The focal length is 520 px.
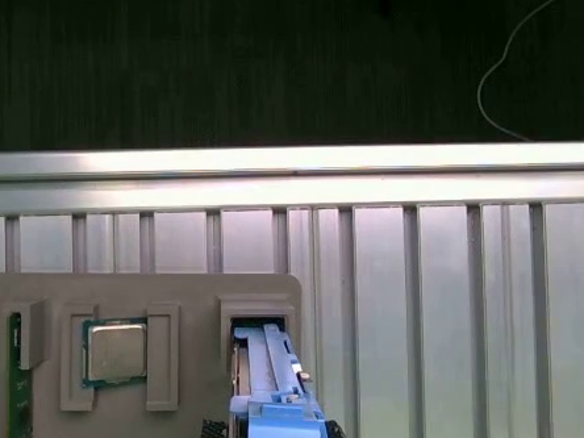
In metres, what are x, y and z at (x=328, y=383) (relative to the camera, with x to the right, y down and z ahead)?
(0.021, 0.098, 0.314)

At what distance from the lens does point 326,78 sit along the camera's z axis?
1.152 meters

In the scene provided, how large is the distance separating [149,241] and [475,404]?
0.727 ft

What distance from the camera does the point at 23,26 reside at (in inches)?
41.94

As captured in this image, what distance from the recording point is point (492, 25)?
3.992 feet

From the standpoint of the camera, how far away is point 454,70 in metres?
1.197

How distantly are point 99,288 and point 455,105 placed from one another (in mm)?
1061

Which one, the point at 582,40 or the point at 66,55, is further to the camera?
the point at 582,40

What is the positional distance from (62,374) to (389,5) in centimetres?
111.9

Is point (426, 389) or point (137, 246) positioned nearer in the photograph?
point (137, 246)

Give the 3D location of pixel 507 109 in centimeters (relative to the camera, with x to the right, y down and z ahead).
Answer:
(48.1, -24.6, 121.1)

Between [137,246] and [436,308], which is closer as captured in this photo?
[137,246]

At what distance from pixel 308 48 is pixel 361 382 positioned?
37.71 inches

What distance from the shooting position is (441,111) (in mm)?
1188

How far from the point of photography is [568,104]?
1234 millimetres

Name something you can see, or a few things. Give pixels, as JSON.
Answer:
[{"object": "disk", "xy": [274, 403]}]

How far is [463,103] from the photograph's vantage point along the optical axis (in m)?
1.196

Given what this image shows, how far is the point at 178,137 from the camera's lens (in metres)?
1.102
